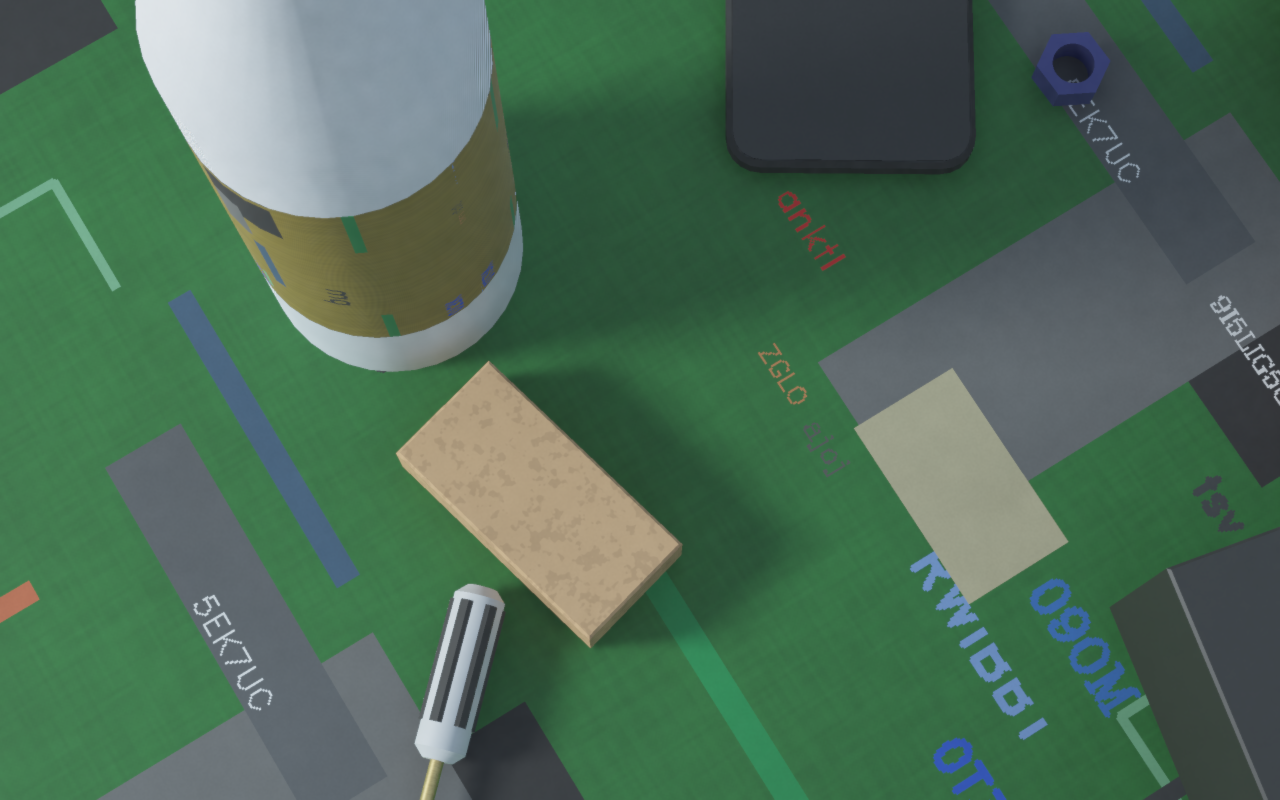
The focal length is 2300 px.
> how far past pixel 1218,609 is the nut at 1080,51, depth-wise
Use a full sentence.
Depth-wise, the nut at 1080,51 exceeds pixel 1218,609 by 107 millimetres.
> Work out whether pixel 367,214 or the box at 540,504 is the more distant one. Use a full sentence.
Ranking pixel 367,214 and the box at 540,504 by depth, the farther comes out as the box at 540,504.
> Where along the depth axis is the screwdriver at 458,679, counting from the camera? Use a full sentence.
In camera coordinates, the screwdriver at 458,679 has a depth of 641 millimetres.
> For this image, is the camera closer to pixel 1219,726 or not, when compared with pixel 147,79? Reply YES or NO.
YES
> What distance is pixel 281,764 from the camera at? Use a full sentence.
The camera is separated from pixel 281,764 by 651 millimetres.
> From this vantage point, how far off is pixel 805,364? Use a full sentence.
The camera sees pixel 805,364 at a depth of 677 millimetres.
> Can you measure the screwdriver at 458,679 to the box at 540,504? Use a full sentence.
The estimated distance from the box at 540,504 to the screwdriver at 458,679 is 54 millimetres.
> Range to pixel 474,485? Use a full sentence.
The camera sees pixel 474,485 at a depth of 648 millimetres.
